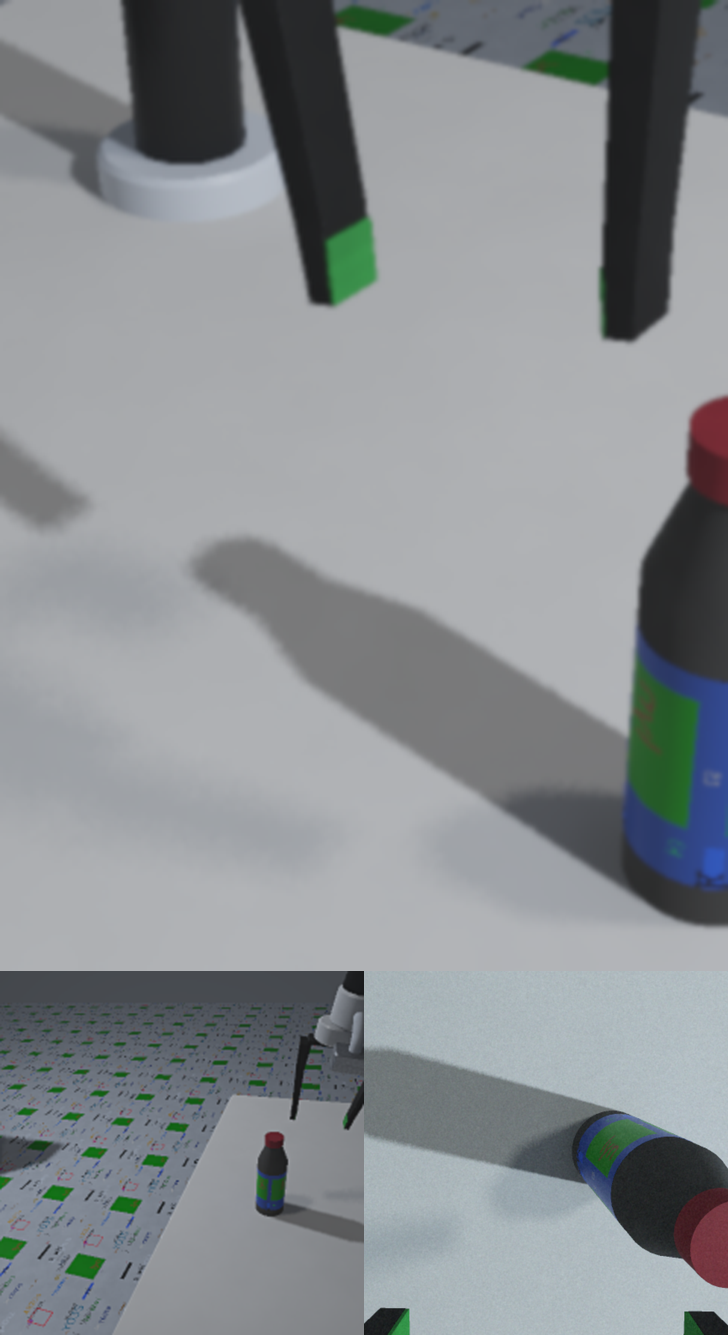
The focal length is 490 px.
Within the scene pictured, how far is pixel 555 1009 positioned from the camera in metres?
0.27

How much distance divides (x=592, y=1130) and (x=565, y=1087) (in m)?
0.04

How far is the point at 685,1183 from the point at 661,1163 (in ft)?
0.05

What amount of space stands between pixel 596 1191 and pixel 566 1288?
0.10m

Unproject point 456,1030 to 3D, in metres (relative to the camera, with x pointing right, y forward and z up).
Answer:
(-0.050, 0.269, 0.068)

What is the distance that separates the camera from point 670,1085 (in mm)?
293

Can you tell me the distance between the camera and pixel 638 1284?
319 millimetres

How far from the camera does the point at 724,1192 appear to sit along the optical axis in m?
0.16

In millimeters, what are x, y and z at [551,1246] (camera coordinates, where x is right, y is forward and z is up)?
(3, 304, -59)

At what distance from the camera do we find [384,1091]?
0.887 ft

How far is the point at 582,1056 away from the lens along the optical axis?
0.28 m

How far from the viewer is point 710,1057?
0.961 feet

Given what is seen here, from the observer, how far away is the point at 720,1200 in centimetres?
15.4

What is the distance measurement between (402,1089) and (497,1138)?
6.0 centimetres

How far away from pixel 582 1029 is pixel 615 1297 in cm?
17.2

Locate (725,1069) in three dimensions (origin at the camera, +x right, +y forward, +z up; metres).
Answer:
(0.110, 0.296, 0.051)

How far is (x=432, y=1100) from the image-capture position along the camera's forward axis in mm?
275
